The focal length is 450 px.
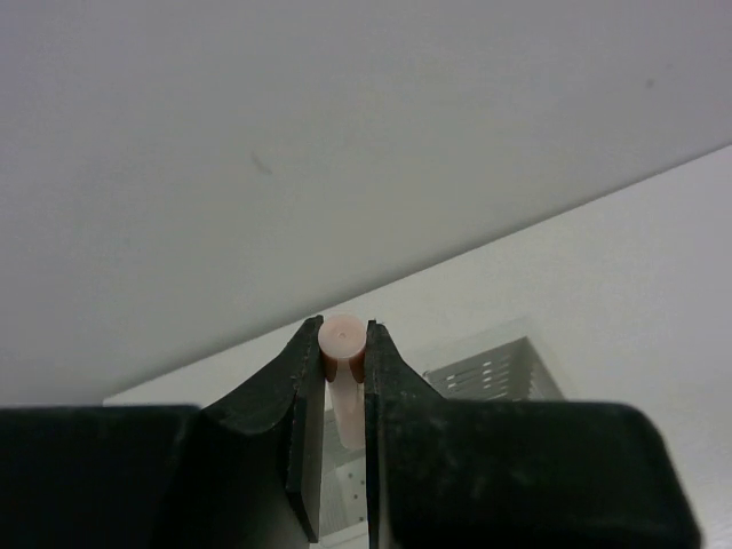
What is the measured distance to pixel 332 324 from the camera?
12.7 centimetres

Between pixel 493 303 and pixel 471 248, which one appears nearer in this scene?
pixel 493 303

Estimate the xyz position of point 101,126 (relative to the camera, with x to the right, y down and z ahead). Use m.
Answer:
(-0.200, -0.111, 0.331)

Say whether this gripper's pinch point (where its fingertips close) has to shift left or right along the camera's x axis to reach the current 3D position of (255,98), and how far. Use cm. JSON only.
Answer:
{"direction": "left", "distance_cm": 8.4}

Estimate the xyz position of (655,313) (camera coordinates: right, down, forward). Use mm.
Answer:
(278, 38, 433)

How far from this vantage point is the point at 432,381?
312 millimetres

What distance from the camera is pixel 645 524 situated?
0.029 m

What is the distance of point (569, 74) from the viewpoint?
1.382 feet

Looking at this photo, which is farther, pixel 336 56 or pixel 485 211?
pixel 485 211

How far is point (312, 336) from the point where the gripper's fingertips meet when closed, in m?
0.025

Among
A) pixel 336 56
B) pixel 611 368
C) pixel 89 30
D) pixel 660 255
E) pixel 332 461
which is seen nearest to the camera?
pixel 89 30

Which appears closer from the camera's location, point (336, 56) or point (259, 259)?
point (336, 56)

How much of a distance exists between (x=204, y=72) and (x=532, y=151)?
327 millimetres

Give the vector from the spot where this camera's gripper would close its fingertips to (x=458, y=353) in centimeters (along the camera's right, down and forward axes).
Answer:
(6.7, 3.6, 15.8)

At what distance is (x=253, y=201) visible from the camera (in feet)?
1.351

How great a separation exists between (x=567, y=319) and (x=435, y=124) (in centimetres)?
23.4

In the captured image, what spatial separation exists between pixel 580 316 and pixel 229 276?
0.359 m

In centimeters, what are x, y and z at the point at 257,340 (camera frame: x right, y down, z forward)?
(-12.9, 7.5, 51.6)

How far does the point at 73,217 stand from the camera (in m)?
0.370

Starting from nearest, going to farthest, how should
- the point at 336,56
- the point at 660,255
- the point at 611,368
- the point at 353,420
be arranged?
the point at 353,420 < the point at 336,56 < the point at 611,368 < the point at 660,255

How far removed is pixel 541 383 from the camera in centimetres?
30.5

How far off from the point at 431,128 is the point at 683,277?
298 millimetres

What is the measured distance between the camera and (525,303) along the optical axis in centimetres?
47.1

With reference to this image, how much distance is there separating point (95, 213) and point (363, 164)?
0.235 meters

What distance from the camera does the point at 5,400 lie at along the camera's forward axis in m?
0.483

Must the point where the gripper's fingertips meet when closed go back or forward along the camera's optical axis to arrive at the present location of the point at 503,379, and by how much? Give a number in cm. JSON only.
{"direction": "forward", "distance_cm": 19.7}

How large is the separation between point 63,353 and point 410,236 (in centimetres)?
38.8
